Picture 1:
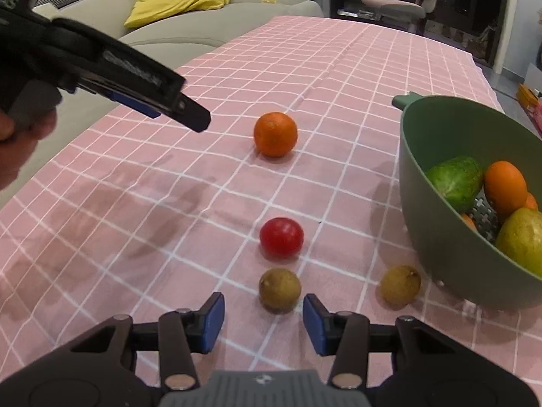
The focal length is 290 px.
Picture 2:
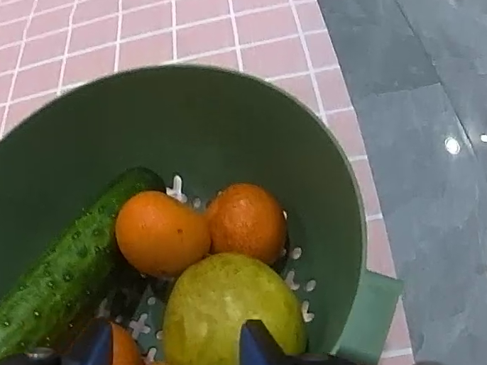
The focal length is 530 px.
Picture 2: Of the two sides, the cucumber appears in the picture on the left.
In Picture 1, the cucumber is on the right.
